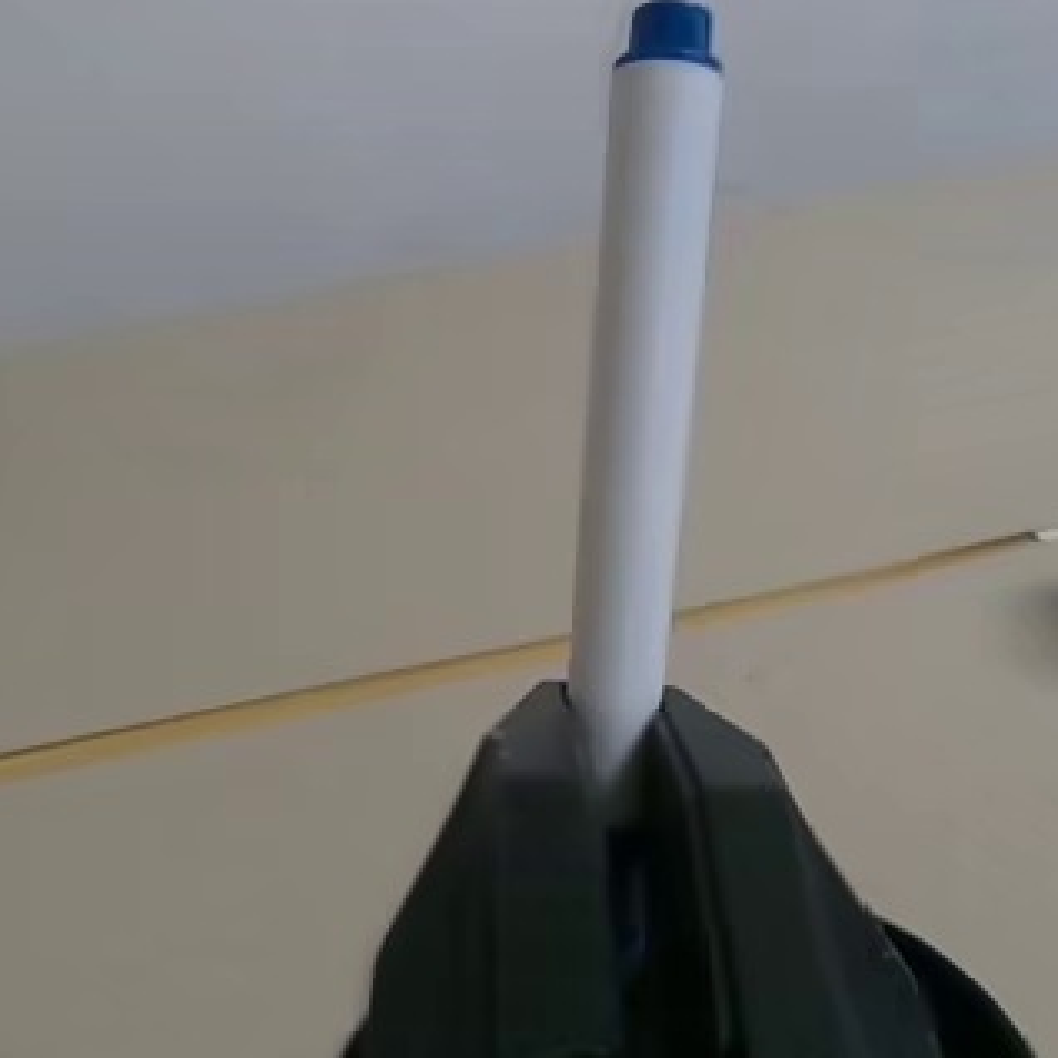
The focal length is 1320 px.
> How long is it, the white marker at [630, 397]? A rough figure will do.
about 7 centimetres
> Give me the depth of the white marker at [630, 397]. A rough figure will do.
about 11 centimetres
